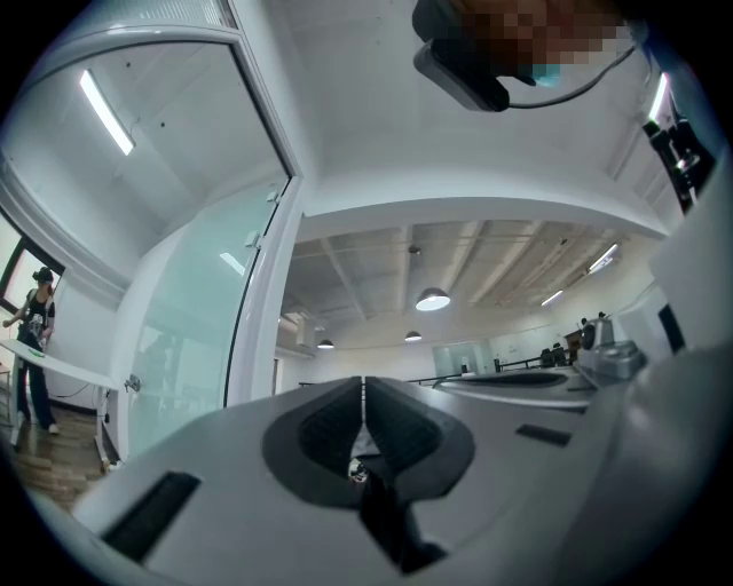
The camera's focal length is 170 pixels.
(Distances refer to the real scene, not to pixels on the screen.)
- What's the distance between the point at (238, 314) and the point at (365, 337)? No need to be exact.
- approximately 215 in
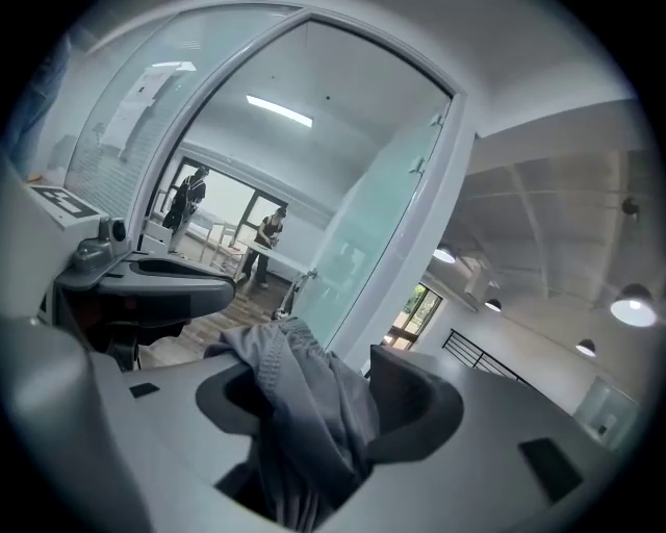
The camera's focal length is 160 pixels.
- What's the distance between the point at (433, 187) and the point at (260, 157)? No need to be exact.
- approximately 134 in
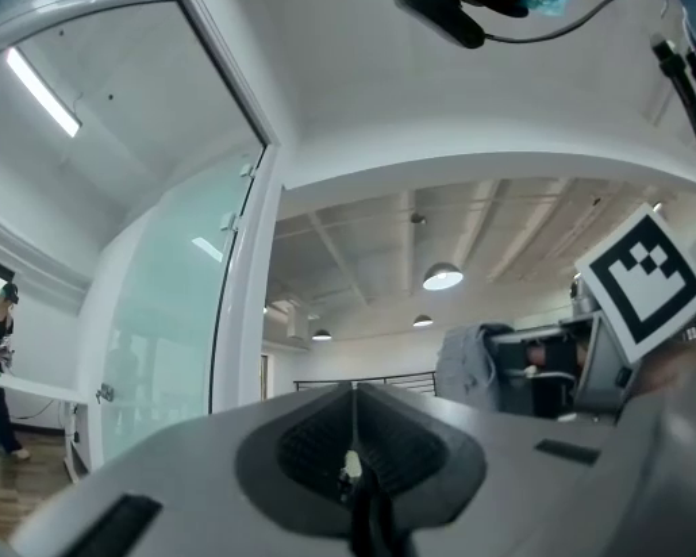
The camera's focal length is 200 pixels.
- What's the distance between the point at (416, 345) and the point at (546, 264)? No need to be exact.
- approximately 178 in
